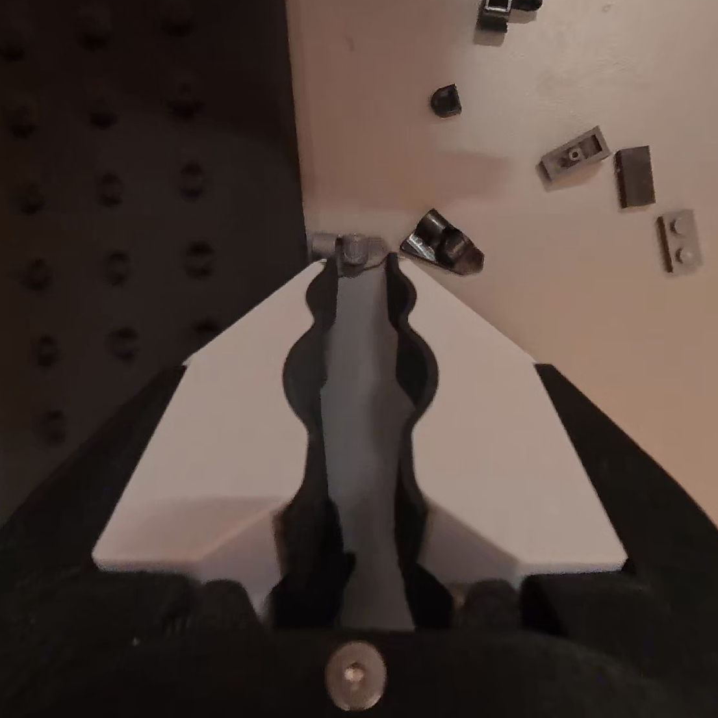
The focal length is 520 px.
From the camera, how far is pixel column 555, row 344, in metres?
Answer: Estimated at 0.150 metres.
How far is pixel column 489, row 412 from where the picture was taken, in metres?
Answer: That's 0.085 metres.
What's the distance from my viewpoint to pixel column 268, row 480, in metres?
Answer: 0.074 metres from the camera.
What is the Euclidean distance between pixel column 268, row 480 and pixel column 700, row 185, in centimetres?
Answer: It comes to 14.1 centimetres.
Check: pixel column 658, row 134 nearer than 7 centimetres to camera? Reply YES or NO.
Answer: NO.
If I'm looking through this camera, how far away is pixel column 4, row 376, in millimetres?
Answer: Approximately 152 millimetres.
